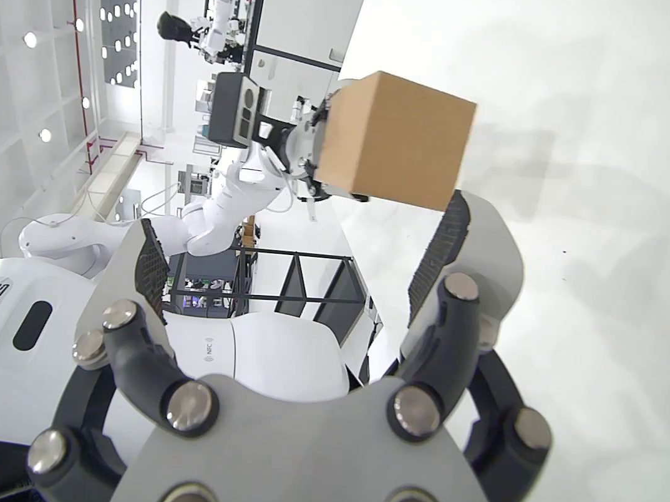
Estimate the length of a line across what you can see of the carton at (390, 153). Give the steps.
Real size ≈ 8.2 cm
Opposite edges: (378, 198), (410, 81)
Size in the image = √((410 − 378)² + (198 − 81)²) = 121 px
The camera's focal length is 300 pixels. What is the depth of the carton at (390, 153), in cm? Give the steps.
Distance = focal length × real size / size in the image = 300 × 8.2 / 121 = 20.3 cm
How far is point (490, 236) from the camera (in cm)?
8.5
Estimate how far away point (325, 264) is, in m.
2.422
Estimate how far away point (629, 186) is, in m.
0.188
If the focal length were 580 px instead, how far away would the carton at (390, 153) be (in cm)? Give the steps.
Distance = focal length × real size / size in the image = 580 × 8.2 / 121 = 39.3 cm
